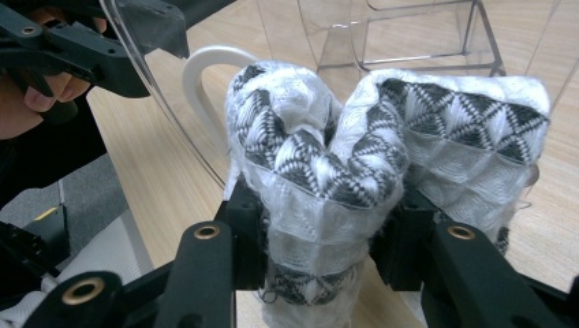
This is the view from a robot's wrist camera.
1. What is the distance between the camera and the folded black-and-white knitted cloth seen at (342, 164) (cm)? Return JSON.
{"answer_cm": 6.1}
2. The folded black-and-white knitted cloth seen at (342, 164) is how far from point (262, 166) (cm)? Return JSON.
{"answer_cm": 1.7}
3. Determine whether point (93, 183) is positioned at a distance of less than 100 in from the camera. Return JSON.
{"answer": true}
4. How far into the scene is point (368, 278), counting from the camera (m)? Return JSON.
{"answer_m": 0.146}
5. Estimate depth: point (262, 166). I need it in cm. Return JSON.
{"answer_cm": 6.5}
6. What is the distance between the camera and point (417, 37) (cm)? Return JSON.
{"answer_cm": 26.6}
